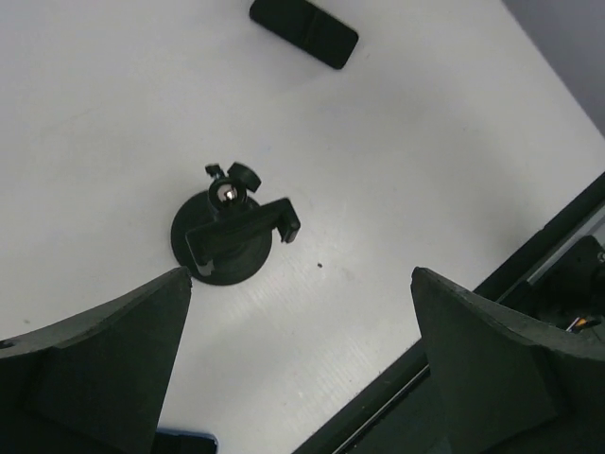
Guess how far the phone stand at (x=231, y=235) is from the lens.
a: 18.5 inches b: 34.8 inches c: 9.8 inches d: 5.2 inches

c

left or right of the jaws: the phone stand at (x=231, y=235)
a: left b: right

a

